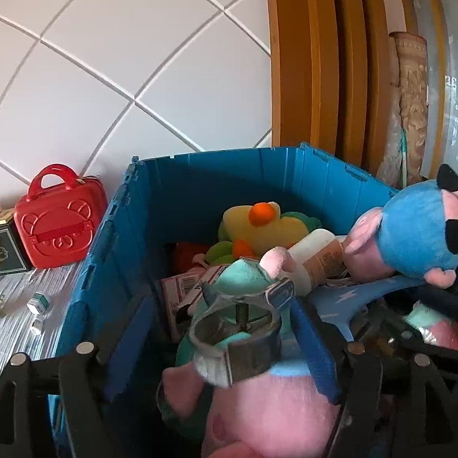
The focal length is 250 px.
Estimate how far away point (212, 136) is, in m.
0.773
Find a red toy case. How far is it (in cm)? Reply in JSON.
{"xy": [58, 224], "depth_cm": 59.2}
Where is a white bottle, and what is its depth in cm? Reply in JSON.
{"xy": [315, 256], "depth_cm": 24.0}
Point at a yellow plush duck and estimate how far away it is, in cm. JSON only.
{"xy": [259, 224], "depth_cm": 39.7}
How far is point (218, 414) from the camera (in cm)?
12.4
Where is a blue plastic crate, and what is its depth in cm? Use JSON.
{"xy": [187, 188], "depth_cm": 55.7}
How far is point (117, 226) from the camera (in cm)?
25.5
